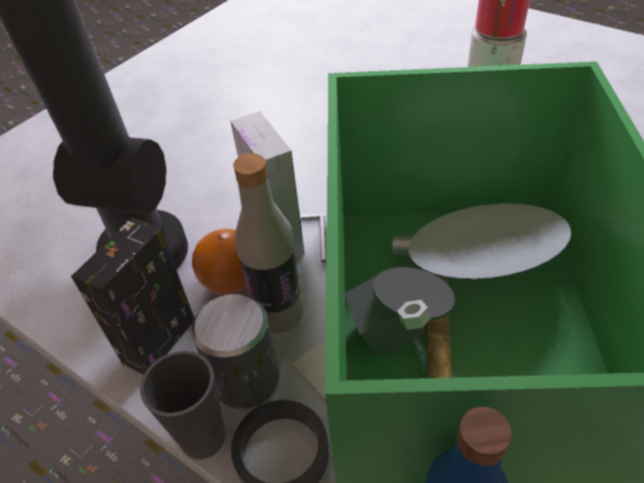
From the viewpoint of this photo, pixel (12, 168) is ninety-four centimetres away.
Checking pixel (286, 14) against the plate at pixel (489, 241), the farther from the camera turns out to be pixel (286, 14).
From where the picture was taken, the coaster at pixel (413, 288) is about sixty-one centimetres away.
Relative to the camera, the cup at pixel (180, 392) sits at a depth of fifty-eight centimetres.
